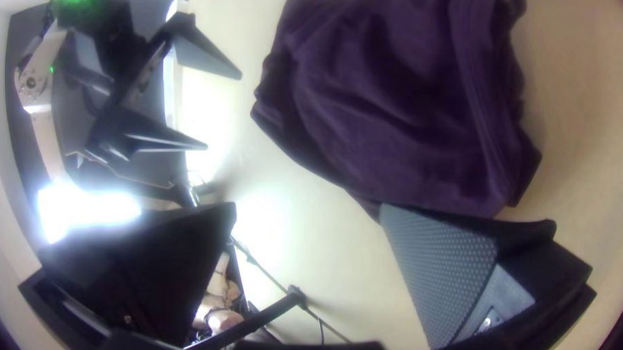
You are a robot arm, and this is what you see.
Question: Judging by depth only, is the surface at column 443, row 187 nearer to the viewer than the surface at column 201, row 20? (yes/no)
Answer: yes

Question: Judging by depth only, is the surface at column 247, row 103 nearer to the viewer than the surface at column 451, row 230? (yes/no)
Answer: no

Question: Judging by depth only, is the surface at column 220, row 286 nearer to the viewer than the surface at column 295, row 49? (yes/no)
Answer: no

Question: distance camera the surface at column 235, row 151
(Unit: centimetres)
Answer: I'd estimate 44.7cm.

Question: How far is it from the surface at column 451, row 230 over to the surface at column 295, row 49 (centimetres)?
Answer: 20.2cm or so.

